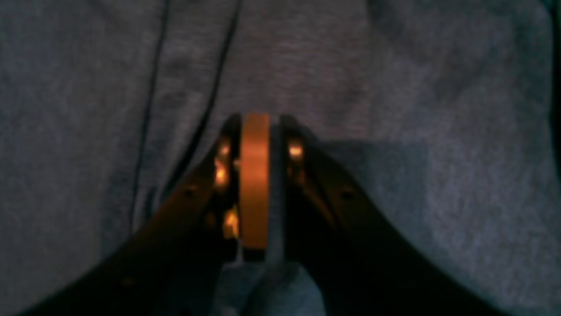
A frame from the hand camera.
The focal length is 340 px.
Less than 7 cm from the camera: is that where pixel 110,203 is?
nope
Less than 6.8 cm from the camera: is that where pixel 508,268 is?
nope
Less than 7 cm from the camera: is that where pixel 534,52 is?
nope
